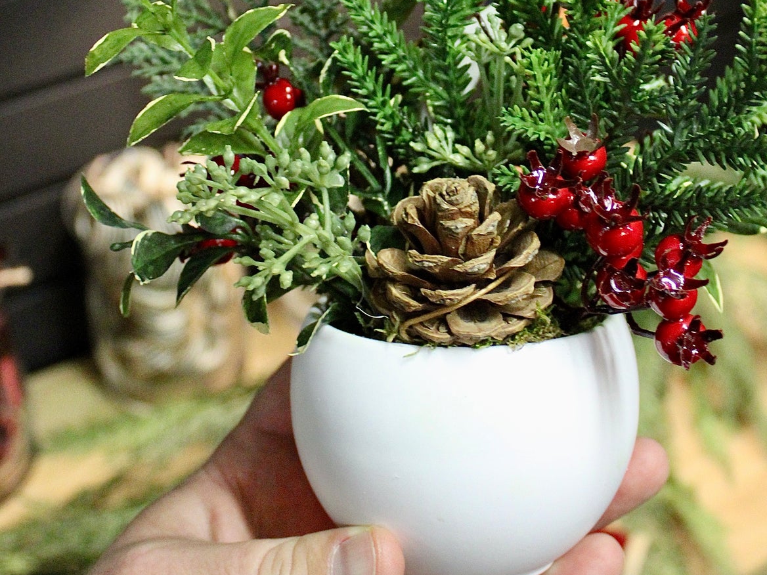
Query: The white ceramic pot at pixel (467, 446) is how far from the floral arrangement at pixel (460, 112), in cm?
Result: roughly 8.1 centimeters
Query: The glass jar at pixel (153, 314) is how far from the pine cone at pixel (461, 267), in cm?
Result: roughly 32.5 centimeters
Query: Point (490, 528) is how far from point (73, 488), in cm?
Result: roughly 31.5 centimeters
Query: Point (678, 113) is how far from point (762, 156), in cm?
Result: roughly 2.1 centimeters
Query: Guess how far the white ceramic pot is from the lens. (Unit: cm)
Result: Roughly 39.1 centimeters.
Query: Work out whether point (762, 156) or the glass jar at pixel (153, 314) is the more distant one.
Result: The more distant is the glass jar at pixel (153, 314).
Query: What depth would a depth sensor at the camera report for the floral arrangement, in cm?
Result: The depth is 41.3 centimeters.
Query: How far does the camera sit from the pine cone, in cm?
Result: It's roughly 38.5 centimeters from the lens.
